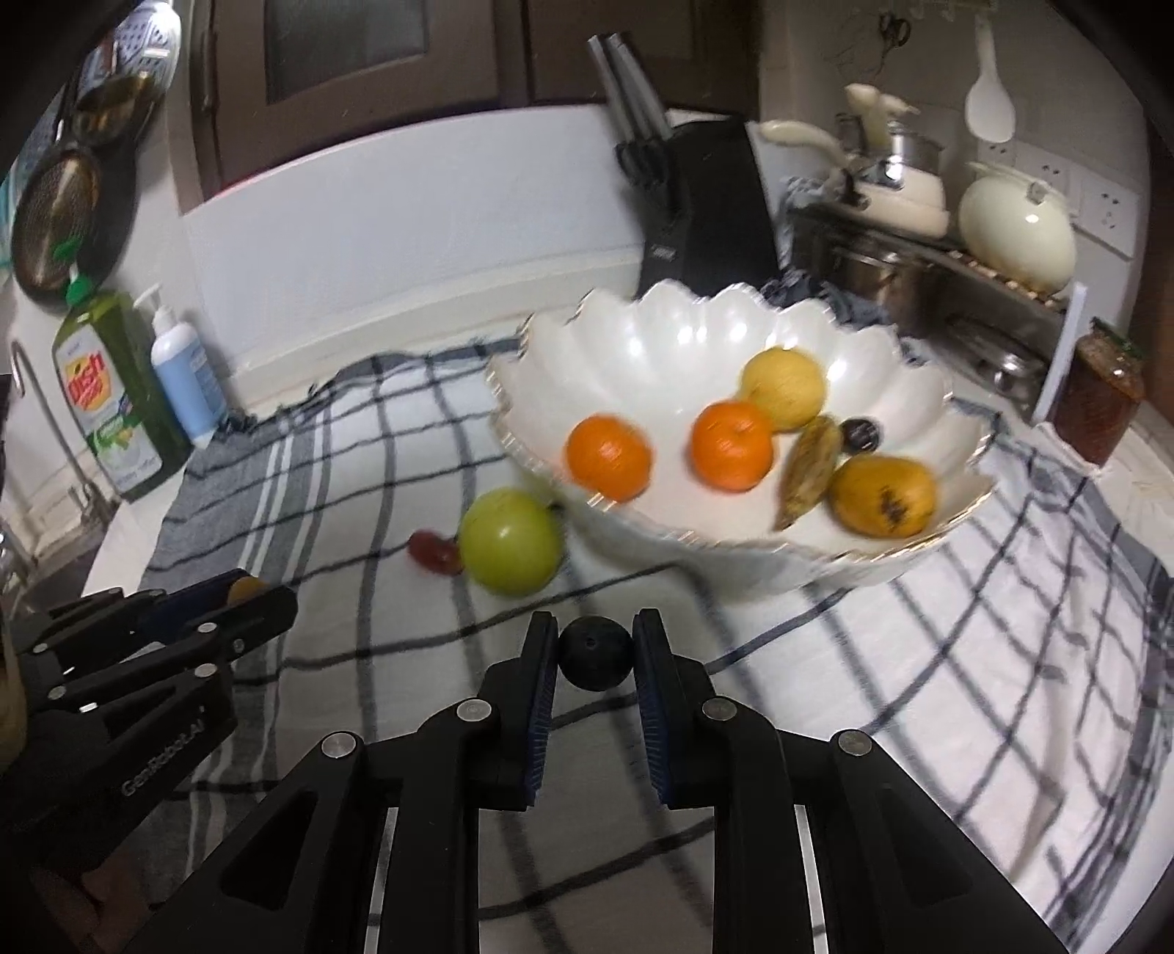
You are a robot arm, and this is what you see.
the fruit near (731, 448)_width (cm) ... 4.4
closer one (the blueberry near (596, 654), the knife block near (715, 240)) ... blueberry
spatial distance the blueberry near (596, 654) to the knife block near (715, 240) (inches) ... 17.8
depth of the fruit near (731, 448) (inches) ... 8.6
